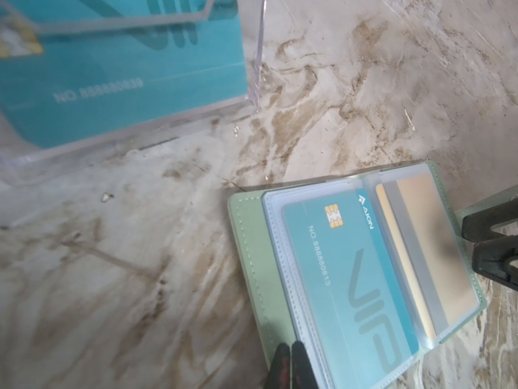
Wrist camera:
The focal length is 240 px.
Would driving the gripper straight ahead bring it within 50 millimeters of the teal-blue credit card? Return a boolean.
true
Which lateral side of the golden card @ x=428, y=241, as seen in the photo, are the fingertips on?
left
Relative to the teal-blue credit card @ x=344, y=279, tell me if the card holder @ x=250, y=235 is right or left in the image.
left
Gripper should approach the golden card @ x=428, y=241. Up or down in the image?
up
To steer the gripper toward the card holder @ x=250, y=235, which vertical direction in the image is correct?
up
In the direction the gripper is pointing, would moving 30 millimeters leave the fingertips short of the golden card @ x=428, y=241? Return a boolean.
true
